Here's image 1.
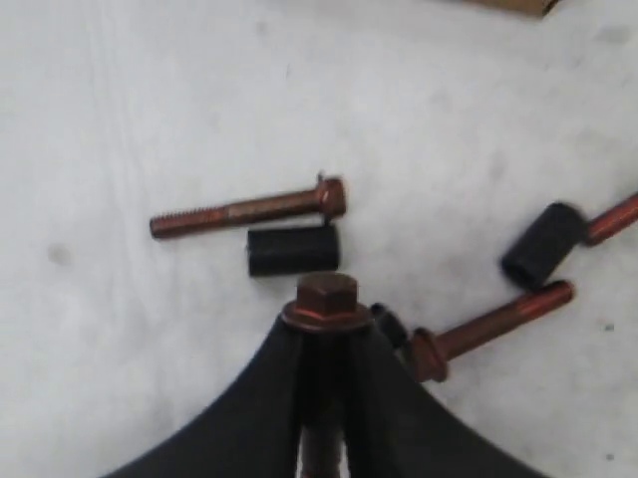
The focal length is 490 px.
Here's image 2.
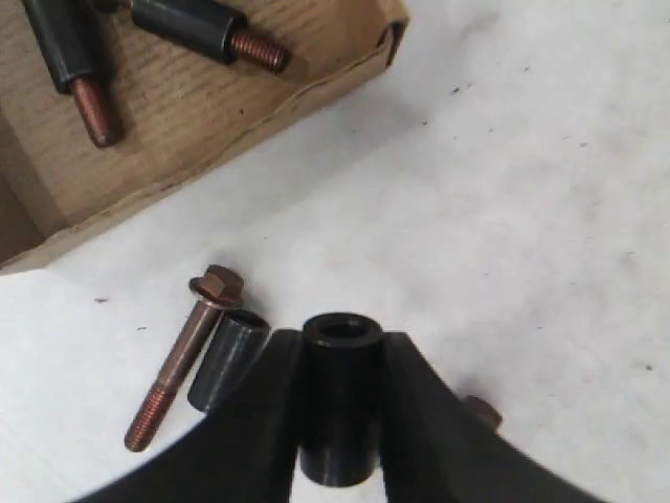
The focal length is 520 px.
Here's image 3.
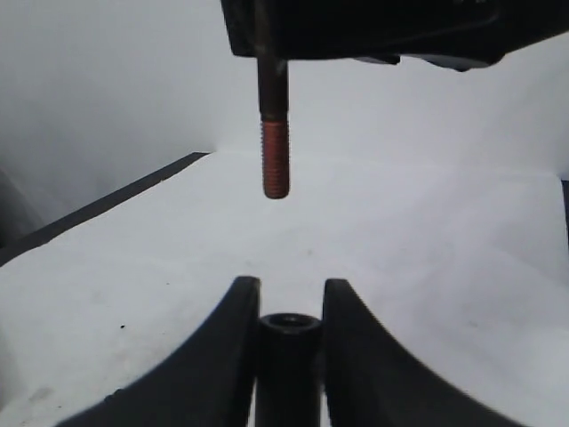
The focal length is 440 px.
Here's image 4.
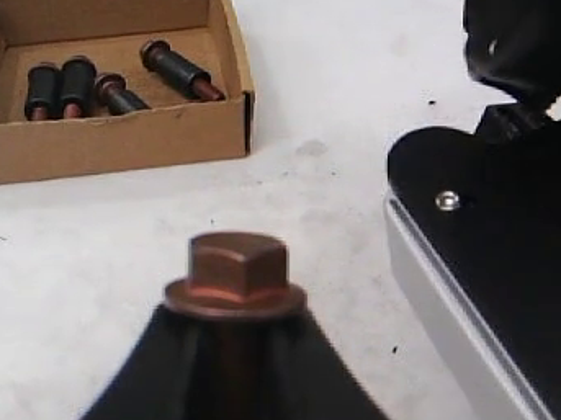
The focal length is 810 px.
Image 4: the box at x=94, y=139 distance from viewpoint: 39.4 cm
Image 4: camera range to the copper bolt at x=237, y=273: 11.0 cm
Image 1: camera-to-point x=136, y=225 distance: 16.2 cm
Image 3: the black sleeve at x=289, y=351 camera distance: 10.6 cm
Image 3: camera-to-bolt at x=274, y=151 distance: 14.0 cm
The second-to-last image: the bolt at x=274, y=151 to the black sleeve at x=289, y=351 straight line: 6.2 cm
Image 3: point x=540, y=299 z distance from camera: 38.9 cm
